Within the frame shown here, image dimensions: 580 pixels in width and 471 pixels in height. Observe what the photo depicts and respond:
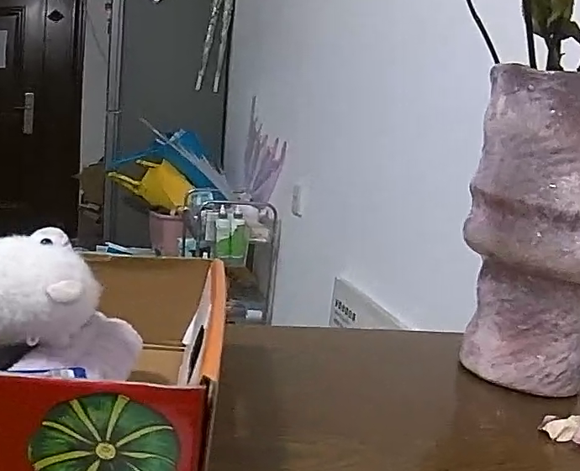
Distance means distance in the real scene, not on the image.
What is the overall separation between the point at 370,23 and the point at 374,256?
1.739 ft

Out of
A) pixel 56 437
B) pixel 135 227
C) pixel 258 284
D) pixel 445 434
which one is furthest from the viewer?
pixel 135 227

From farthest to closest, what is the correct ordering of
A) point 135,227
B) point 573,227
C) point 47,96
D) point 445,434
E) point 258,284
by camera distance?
point 47,96, point 135,227, point 258,284, point 573,227, point 445,434

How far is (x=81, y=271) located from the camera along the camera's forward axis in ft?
0.971

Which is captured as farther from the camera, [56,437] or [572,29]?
[572,29]

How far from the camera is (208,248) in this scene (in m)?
1.981

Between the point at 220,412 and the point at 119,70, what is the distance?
2698 millimetres

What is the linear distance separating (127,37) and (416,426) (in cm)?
275.5

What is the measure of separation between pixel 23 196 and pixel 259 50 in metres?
2.810

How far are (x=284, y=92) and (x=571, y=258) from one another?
1688 millimetres

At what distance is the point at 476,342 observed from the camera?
0.479 metres

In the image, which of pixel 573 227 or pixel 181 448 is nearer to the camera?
pixel 181 448

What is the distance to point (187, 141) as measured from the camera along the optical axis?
259.4 centimetres

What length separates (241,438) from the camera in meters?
0.327

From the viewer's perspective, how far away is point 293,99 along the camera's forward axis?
1.914 metres

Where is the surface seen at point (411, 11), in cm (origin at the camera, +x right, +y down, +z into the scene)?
(25.0, -45.1, 117.5)

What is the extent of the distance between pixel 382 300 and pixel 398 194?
0.216m

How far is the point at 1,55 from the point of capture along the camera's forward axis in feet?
13.723

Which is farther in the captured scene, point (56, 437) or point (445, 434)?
point (445, 434)

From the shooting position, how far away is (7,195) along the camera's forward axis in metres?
4.388

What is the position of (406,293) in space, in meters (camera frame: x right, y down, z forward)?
(0.219, 0.102, 1.161)

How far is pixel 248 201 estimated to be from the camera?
2.176m

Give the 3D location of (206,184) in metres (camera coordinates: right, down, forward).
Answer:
(-0.311, -0.197, 2.364)
